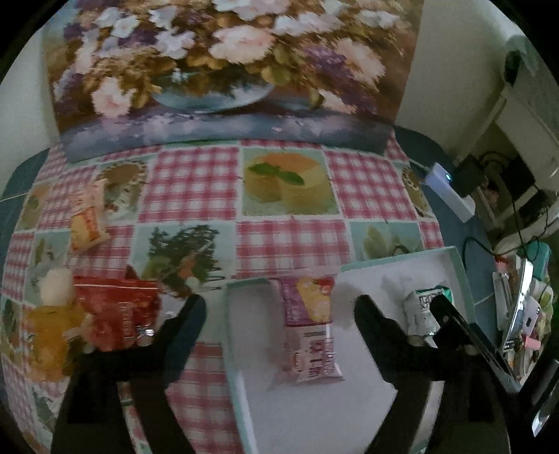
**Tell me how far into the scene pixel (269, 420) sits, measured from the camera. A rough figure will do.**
~6 inches

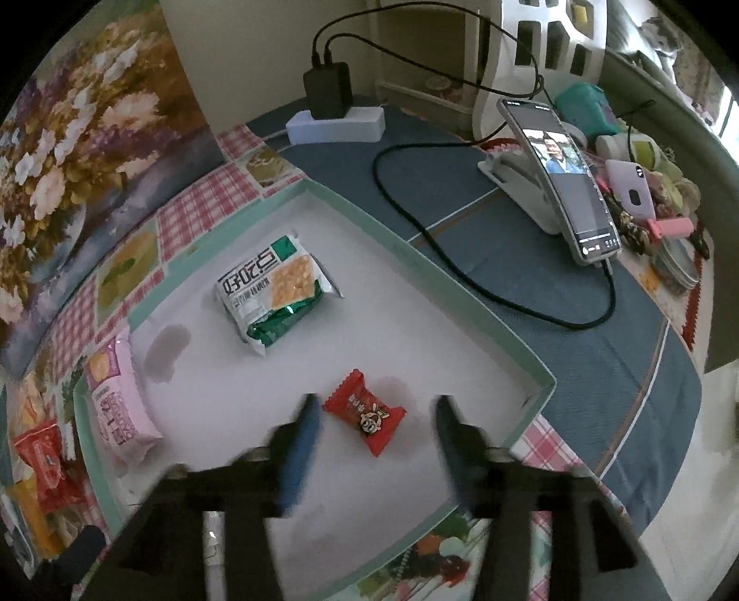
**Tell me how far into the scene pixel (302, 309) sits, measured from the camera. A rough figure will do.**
~7 inches

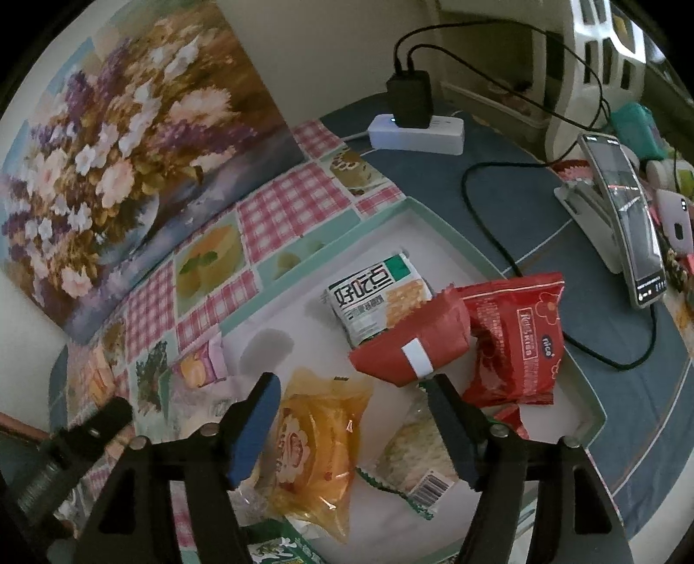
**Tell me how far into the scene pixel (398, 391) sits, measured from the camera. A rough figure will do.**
~7 inches

